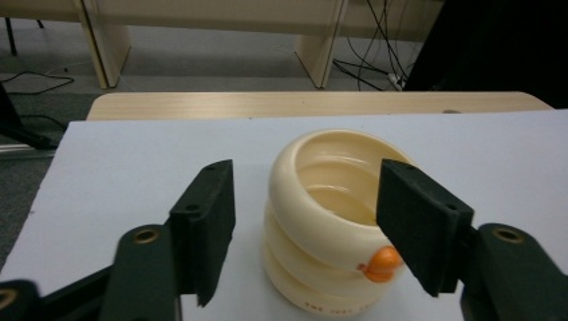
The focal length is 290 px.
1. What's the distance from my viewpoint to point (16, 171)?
1163 millimetres
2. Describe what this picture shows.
A black two-fingered gripper is positioned around a cream-colored ringed cup with an orange bump, on a white surface in a room with a grey floor and loose cables.
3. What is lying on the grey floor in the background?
black cables
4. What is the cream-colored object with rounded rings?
a cup
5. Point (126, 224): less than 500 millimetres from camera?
yes
